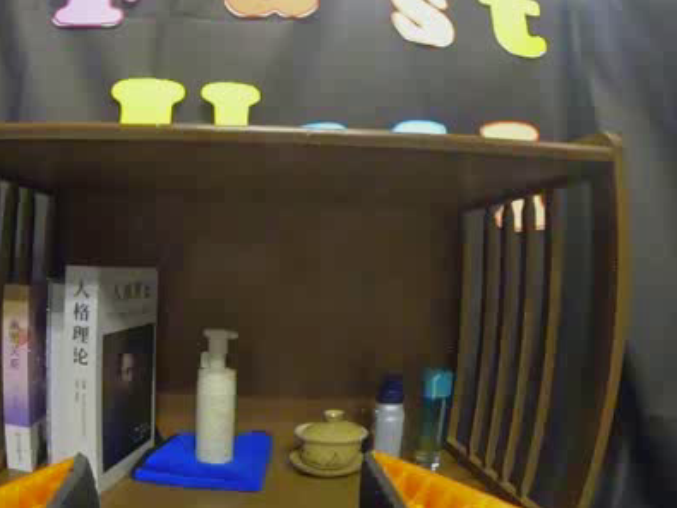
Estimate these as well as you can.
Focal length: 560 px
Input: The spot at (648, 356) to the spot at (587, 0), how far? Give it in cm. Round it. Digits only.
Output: 114
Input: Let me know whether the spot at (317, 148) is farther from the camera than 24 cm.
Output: yes
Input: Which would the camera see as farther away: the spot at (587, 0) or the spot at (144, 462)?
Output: spot at (587, 0)
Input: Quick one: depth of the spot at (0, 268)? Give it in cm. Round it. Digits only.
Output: 48
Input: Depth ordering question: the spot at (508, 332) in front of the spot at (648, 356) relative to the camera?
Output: yes
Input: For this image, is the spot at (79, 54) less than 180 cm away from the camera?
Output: yes
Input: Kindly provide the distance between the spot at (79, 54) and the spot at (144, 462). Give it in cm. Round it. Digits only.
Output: 104
